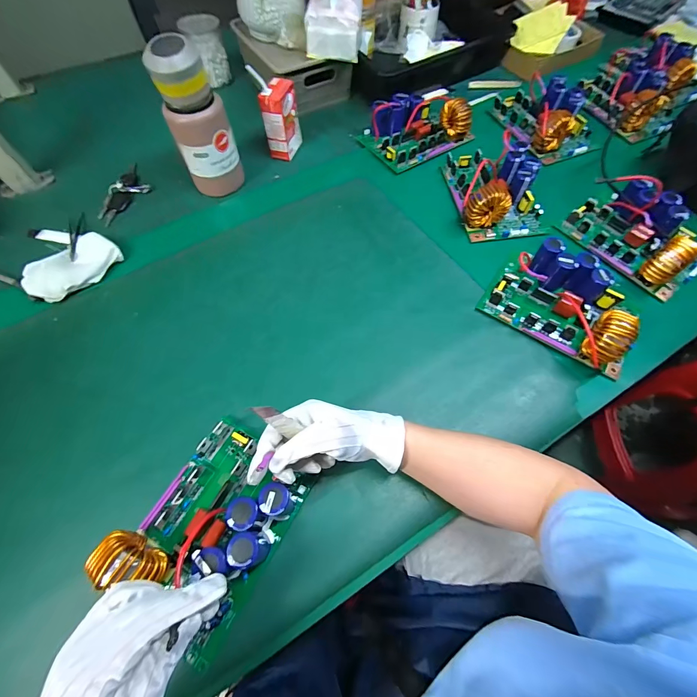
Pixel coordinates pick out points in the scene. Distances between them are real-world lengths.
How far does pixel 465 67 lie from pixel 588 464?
1074mm

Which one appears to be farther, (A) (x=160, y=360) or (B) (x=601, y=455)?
(B) (x=601, y=455)

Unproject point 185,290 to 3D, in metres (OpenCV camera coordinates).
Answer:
(-0.236, -0.084, 0.490)

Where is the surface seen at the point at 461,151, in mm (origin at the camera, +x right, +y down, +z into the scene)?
(221, -383, 656)

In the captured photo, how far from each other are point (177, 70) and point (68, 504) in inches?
22.11

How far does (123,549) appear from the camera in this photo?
11.72 inches

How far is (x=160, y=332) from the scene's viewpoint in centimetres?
46.8

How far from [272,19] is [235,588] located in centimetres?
90.8

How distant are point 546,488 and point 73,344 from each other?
23.29 inches

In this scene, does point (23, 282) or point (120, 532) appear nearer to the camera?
point (120, 532)

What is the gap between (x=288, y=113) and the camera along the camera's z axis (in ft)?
1.964

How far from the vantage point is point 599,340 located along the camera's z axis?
1.343 feet

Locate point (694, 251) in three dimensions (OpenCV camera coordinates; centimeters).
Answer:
(45.6, -12.8, 44.4)

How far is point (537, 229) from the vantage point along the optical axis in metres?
0.551

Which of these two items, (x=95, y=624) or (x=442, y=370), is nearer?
(x=95, y=624)

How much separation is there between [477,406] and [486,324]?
0.412 feet

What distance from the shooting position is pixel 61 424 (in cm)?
41.0

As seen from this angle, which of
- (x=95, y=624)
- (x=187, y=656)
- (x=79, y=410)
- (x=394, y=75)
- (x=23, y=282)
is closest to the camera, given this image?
(x=95, y=624)

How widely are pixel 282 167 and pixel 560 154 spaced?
52.4 centimetres

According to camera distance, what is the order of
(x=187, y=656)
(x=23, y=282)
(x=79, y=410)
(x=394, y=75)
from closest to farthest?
(x=187, y=656)
(x=79, y=410)
(x=23, y=282)
(x=394, y=75)

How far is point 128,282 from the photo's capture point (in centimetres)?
51.7

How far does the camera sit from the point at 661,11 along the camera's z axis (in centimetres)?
83.3

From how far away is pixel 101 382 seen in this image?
0.436 meters
